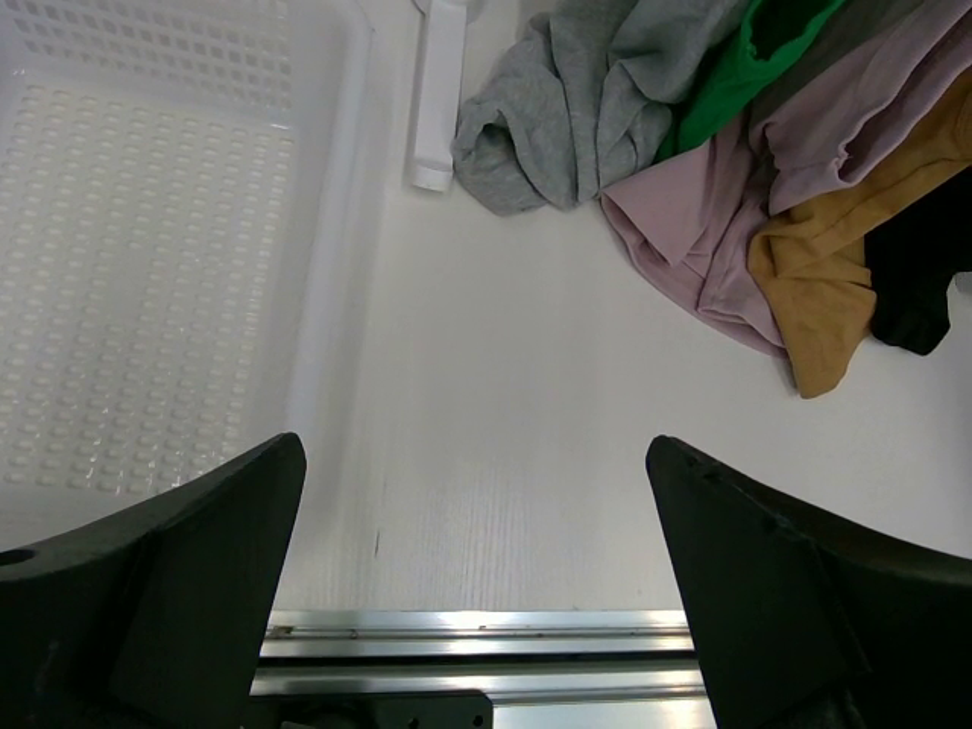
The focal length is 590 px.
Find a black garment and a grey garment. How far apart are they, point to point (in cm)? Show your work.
Black garment: pixel (919, 249), depth ≈ 46.2 cm
Grey garment: pixel (571, 114), depth ≈ 44.3 cm
Offset in the image plane ≈ 29.4 cm
Depth offset = 46.2 - 44.3 = 1.9 cm
Straight-line distance = √(offset in the image plane² + depth offset²) = √(29.4² + 1.9²) = 29.5 cm
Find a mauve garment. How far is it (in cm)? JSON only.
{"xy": [710, 189], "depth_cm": 45.1}
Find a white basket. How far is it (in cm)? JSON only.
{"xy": [176, 132], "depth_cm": 40.3}
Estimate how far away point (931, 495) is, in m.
0.49
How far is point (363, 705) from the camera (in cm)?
35.2
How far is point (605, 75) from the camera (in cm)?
45.5
